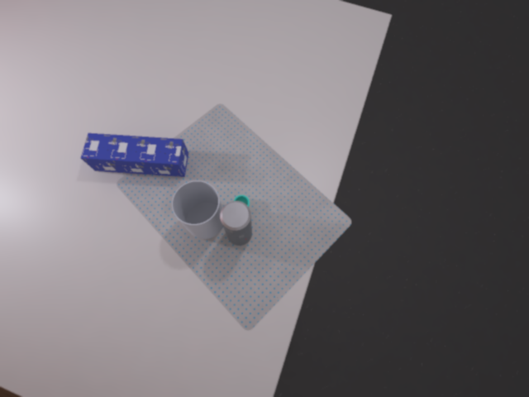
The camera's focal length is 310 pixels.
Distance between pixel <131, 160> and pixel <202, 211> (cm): 18 cm
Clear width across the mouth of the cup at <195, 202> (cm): 8 cm
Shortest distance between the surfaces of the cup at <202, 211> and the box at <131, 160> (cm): 7 cm
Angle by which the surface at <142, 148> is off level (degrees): 0°
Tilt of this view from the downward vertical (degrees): 20°
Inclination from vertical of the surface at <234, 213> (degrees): 90°
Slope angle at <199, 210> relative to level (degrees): 0°
